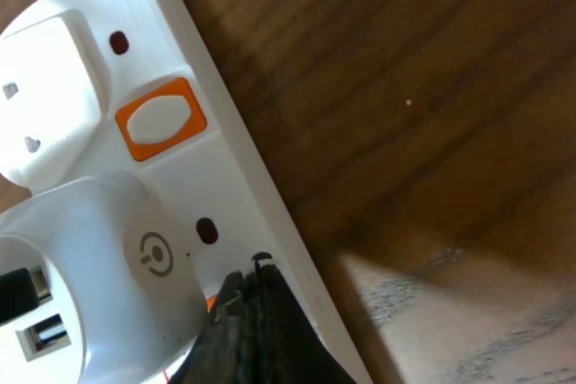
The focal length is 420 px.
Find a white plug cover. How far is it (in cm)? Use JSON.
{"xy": [35, 100], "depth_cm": 11.8}
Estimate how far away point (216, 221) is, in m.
0.10
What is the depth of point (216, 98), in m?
0.11
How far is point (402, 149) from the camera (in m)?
0.11
